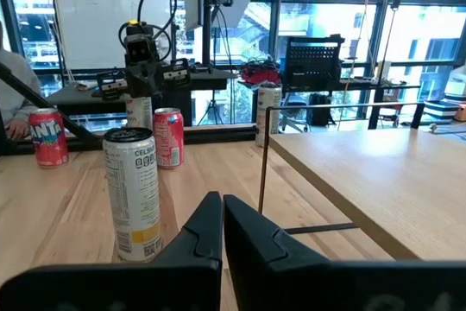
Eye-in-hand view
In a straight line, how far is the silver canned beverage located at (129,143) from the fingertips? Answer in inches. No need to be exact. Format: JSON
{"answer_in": 8}
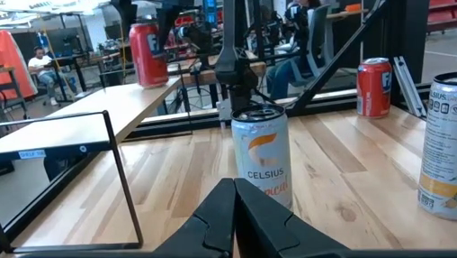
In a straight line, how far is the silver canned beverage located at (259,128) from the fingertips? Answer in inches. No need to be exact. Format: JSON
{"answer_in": 7}
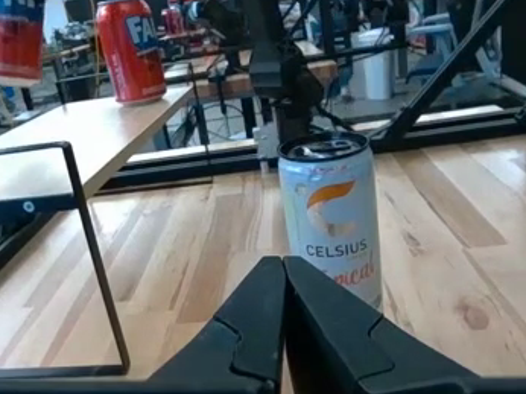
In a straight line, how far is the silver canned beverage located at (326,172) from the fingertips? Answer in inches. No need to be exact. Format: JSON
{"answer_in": 7}
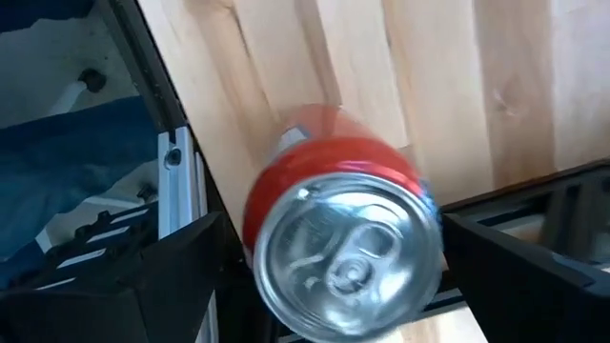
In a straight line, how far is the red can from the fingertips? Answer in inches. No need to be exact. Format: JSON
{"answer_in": 1}
